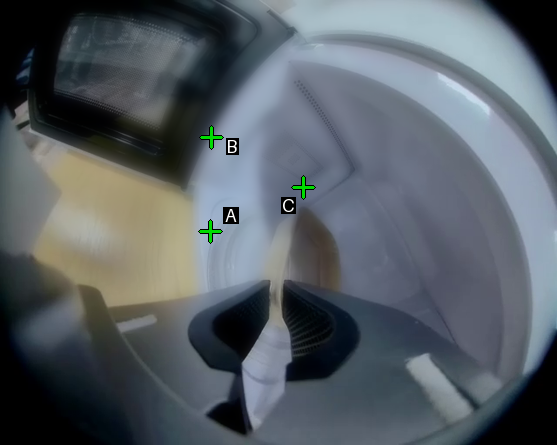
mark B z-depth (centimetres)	13
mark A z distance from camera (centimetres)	15
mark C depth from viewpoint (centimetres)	31
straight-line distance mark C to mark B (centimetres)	23
